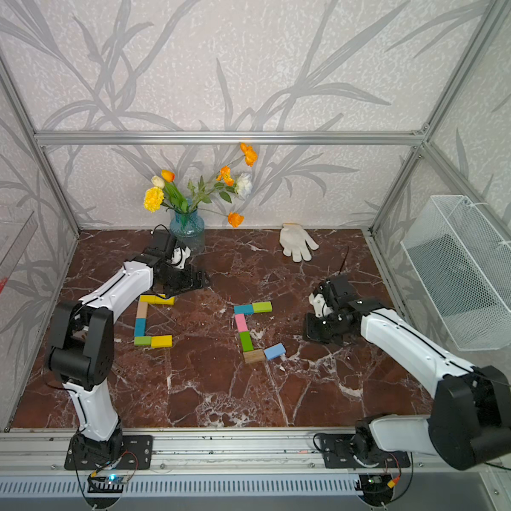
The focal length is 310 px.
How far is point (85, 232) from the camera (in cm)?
124.0
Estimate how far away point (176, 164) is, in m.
1.060
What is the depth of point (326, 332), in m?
0.744
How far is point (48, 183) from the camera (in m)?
1.062
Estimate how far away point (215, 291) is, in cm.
105.3
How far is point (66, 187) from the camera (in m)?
1.116
